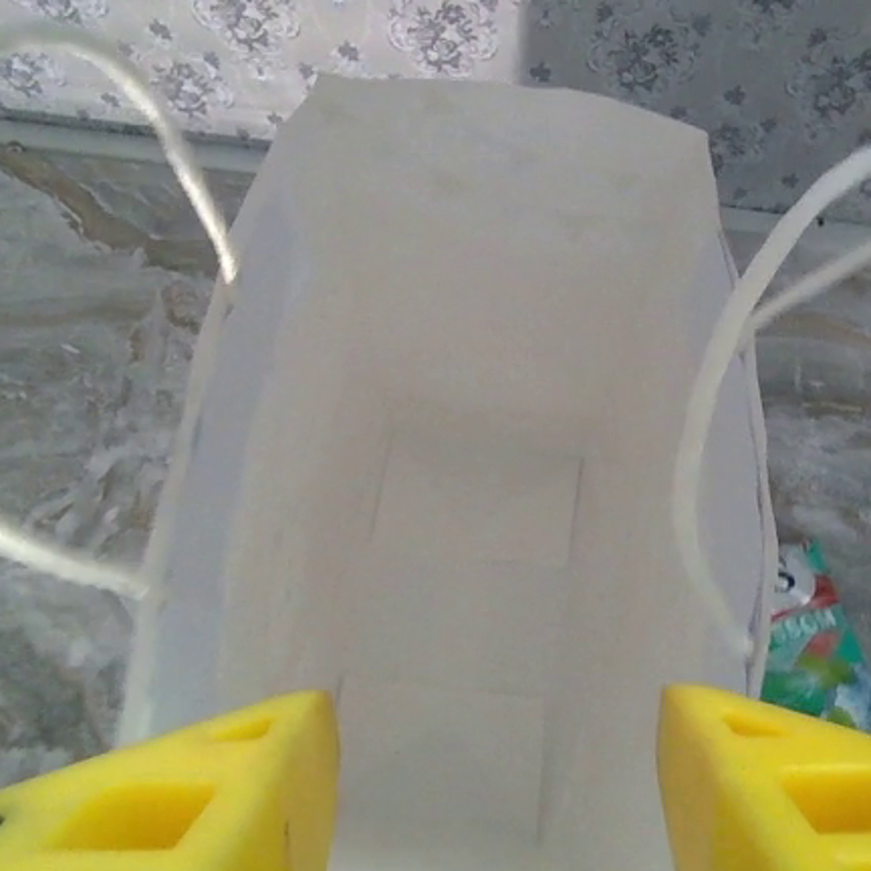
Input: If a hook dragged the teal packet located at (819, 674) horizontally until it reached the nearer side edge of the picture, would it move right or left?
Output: Right
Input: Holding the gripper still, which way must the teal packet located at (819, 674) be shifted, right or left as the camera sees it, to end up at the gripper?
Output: Left
